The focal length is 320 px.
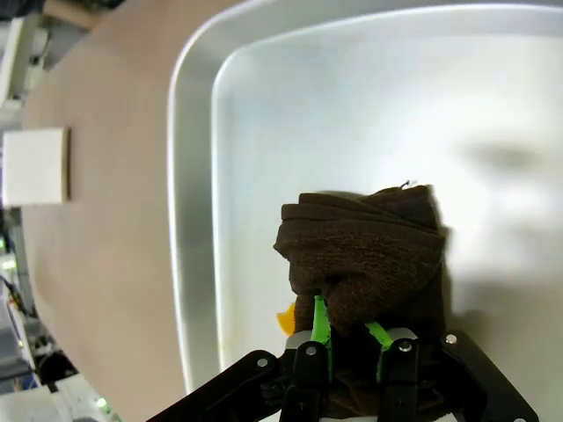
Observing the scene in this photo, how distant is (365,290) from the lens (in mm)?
119

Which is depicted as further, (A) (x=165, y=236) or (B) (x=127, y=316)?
(B) (x=127, y=316)

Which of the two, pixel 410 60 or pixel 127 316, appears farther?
pixel 127 316

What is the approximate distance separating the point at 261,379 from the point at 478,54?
6.11 inches

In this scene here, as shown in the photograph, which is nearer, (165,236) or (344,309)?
(344,309)

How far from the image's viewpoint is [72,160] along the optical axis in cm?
36.4

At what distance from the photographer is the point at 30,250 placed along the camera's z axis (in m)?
0.608

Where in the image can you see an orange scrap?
(286, 319)

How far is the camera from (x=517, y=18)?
3.62 inches

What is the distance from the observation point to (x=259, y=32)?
6.51 inches

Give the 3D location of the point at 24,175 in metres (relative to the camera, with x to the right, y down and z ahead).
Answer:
(-0.353, -0.063, 0.346)

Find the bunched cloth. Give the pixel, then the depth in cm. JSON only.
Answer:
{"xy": [369, 251], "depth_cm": 12.4}

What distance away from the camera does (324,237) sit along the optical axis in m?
0.132

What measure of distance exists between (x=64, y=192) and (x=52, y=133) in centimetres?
8.4

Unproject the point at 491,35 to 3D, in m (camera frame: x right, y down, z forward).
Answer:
(0.096, -0.083, 0.103)

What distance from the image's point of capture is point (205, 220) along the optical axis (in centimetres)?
20.7

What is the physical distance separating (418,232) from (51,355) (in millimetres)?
2484

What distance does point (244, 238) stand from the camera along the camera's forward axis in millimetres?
196

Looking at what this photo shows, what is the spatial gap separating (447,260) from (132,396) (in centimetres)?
39.6
